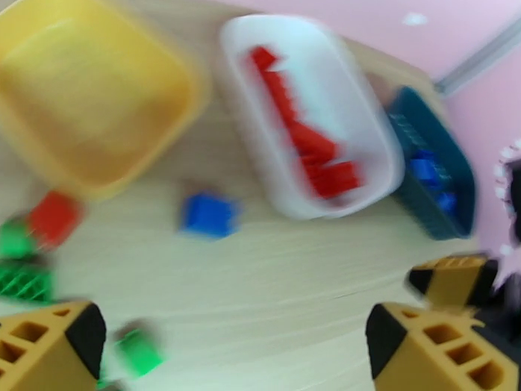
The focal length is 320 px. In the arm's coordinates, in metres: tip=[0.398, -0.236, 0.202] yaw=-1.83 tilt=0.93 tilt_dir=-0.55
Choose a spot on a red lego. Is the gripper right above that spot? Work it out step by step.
Red lego: at (55, 218)
Where the gripper would land: (156, 304)
Error right in the image ~ -0.093 m
Error up in the image ~ 0.061 m
Image right, in the arm's axes = (cos(yaw), sin(yaw)) = (cos(-1.83), sin(-1.83)) = (-0.256, -0.967)
Image up, in the arm's axes = (-sin(yaw), cos(yaw)) = (0.967, -0.256)
Move = error right * image right + error up * image up = -0.093 * (-0.256, -0.967) + 0.061 * (0.967, -0.256) = (0.083, 0.074) m
Goal = tip + move = (0.398, -0.236) + (0.083, 0.074) = (0.481, -0.162) m
Distance to move = sqrt(0.083**2 + 0.074**2) = 0.111 m
Lined up (within 0.02 m)? 0.111 >= 0.02, so no
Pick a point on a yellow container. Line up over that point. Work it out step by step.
Yellow container: at (84, 87)
Where the gripper would land: (156, 304)
Error right in the image ~ -0.098 m
Error up in the image ~ 0.207 m
Image right, in the arm's axes = (cos(yaw), sin(yaw)) = (cos(-1.83), sin(-1.83)) = (-0.256, -0.967)
Image up, in the arm's axes = (-sin(yaw), cos(yaw)) = (0.967, -0.256)
Move = error right * image right + error up * image up = -0.098 * (-0.256, -0.967) + 0.207 * (0.967, -0.256) = (0.225, 0.042) m
Goal = tip + move = (0.398, -0.236) + (0.225, 0.042) = (0.623, -0.194) m
Distance to move = sqrt(0.225**2 + 0.042**2) = 0.229 m
Already lined up (within 0.02 m)? 0.229 >= 0.02, so no
